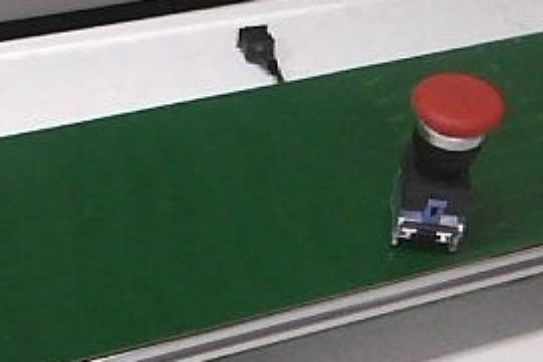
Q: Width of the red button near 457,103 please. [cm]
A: It measures about 3.8 cm.
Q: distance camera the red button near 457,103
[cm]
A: The red button near 457,103 sits about 42.5 cm away.
